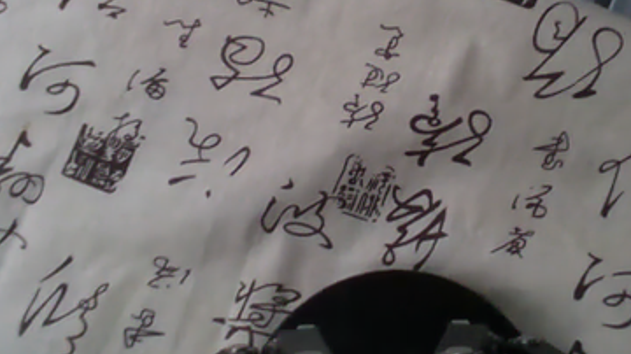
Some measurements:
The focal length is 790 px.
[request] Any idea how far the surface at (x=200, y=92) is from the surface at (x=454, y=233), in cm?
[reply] About 14.9 cm
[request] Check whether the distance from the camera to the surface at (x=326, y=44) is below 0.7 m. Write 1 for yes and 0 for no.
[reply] 1
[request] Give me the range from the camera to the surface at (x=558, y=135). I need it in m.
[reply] About 0.390 m
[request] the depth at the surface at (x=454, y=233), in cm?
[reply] About 39.6 cm
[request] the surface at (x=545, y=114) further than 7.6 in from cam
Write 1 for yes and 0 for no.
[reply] 1
